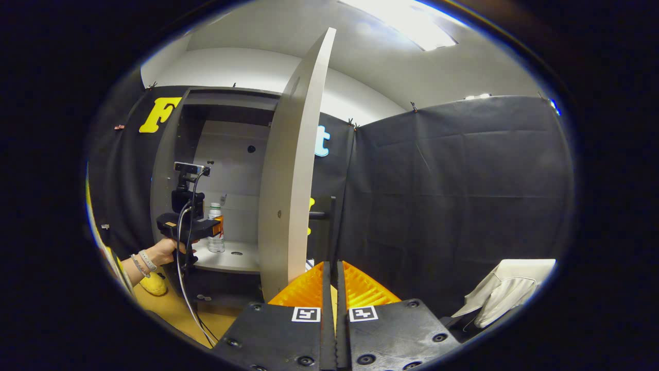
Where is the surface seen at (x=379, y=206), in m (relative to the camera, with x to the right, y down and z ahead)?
(0.270, 0.109, 0.881)

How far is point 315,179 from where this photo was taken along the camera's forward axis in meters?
1.006

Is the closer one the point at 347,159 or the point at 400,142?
the point at 400,142

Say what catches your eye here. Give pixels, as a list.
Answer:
- white cloth (507, 296)
- bottle (216, 245)
- grey cabinet door (290, 170)

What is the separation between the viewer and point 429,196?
25.23 inches

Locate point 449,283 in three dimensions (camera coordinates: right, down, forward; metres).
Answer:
(0.502, 0.446, 0.448)

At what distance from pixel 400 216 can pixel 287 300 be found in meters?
0.776

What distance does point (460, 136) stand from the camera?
52.4cm

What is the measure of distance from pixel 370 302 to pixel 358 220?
94.6 cm

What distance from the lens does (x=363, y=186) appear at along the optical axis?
1.009 metres

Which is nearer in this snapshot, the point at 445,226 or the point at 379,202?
the point at 445,226

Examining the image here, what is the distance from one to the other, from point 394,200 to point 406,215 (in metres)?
0.116

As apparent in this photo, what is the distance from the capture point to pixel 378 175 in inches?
36.57

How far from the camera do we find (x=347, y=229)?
1.041m

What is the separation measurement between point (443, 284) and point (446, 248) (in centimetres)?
19.4

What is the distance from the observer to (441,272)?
0.496 m

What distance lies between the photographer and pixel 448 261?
0.493 m

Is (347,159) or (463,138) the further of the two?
(347,159)
